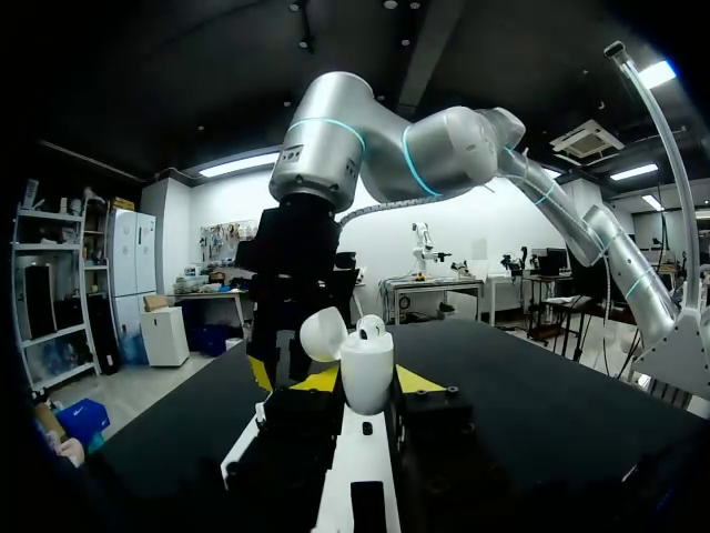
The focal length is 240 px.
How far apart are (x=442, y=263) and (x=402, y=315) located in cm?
84.2

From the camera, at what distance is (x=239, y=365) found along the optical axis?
0.39m

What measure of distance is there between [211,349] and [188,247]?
1.88m

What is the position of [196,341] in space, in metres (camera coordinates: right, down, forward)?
(-2.150, 0.762, 2.227)

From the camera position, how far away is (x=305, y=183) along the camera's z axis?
199 mm

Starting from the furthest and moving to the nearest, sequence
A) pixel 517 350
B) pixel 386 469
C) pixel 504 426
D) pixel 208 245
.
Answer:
1. pixel 208 245
2. pixel 517 350
3. pixel 504 426
4. pixel 386 469

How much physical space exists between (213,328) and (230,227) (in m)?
1.53

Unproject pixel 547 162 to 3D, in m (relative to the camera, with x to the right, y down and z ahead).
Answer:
(3.174, -2.108, 2.932)

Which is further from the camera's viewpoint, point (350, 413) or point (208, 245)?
point (208, 245)

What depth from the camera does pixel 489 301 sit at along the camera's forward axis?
9.864ft

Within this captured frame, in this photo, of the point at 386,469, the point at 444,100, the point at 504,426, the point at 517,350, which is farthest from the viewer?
the point at 444,100

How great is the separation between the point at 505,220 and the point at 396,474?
388.3 centimetres

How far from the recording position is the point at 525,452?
0.14 metres

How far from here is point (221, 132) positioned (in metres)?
2.40

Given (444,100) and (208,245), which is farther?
(208,245)

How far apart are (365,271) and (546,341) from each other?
8.101ft

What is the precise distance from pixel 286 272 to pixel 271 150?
3.19m

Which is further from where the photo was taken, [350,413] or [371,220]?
[371,220]

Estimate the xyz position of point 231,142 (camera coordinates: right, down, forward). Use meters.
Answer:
(-1.992, -1.948, 2.471)

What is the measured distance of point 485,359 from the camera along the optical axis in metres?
0.39

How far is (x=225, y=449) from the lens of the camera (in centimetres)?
16.3

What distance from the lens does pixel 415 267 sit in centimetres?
311.8

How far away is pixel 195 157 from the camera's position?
243.5 centimetres
